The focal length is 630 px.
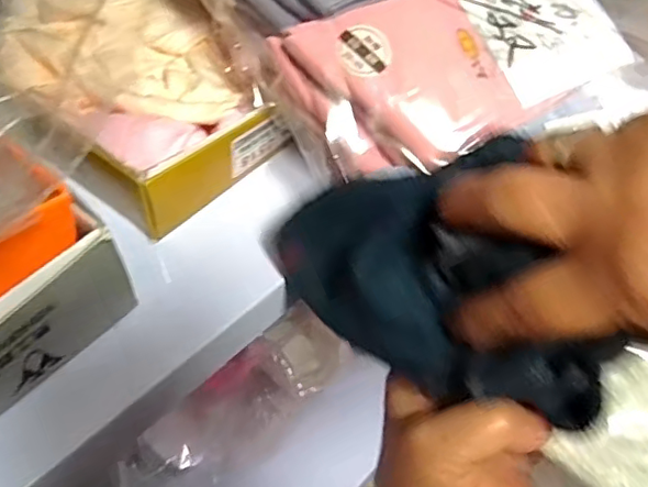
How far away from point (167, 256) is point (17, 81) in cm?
12.3

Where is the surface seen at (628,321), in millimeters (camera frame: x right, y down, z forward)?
(88, 22, 184)

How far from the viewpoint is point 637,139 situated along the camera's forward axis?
19.2cm

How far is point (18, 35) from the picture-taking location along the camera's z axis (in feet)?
1.08

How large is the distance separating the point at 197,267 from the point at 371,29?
139 mm

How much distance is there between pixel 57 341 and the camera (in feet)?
0.80

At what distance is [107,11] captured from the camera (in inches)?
14.17

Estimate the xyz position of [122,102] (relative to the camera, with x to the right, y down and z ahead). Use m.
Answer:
(-0.100, -0.070, 0.311)

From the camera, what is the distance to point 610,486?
0.24 metres

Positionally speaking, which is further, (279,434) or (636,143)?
(279,434)

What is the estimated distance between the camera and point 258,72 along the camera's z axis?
29.9 cm

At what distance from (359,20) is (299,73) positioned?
0.04 metres

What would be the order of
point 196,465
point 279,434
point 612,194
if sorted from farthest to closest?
point 279,434 → point 196,465 → point 612,194

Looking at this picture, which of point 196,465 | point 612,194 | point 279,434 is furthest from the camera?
point 279,434

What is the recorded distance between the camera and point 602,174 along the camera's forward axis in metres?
0.19

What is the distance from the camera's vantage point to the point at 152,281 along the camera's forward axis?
30.0 cm

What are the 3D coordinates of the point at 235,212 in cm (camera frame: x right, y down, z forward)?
(-4.5, -1.6, 32.1)

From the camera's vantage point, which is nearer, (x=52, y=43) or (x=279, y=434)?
(x=52, y=43)

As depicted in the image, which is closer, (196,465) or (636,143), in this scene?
(636,143)

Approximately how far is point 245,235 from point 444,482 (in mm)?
147

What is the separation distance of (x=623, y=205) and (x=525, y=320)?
4.7 cm

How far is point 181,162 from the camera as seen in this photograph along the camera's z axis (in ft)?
0.94

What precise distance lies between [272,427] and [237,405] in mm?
50
